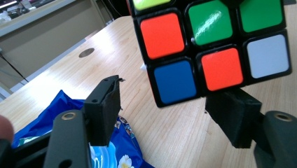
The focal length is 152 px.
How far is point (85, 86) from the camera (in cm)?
30.5
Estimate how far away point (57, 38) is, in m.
1.45
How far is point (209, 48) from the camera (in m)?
0.07
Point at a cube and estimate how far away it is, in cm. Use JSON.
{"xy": [210, 45], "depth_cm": 7.0}
